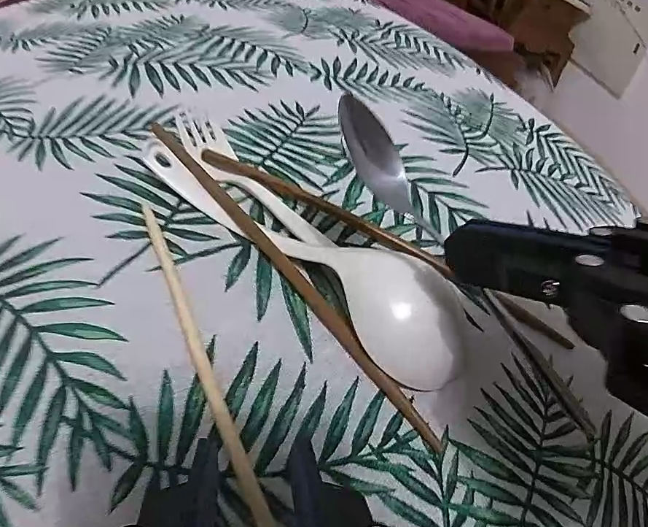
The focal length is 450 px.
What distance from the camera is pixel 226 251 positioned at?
0.188 metres

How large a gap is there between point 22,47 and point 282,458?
15.99 inches

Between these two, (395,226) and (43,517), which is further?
(395,226)

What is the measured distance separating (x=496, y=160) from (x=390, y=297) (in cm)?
19.2

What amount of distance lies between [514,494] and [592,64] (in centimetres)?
180.6

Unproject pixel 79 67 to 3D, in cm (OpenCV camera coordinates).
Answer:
(-17.6, -15.8, 28.3)

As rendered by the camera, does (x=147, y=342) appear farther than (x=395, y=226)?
No

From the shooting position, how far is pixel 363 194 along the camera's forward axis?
0.236 metres

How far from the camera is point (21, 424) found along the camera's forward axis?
0.119 meters

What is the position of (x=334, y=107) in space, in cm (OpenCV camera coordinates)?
(1.0, -10.6, 29.4)

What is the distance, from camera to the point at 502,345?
191mm

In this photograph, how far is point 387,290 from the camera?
0.169m

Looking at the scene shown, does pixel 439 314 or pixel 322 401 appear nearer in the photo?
pixel 322 401

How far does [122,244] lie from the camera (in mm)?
178

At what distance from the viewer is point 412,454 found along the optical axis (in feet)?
0.484

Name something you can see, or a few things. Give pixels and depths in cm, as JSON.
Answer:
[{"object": "pale bamboo chopstick", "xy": [184, 312], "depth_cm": 16.3}, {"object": "white spoon", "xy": [403, 320], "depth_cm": 16.5}, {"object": "white fork", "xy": [199, 133], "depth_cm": 24.1}]

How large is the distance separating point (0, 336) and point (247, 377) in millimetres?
99

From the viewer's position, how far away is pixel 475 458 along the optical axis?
5.99 inches
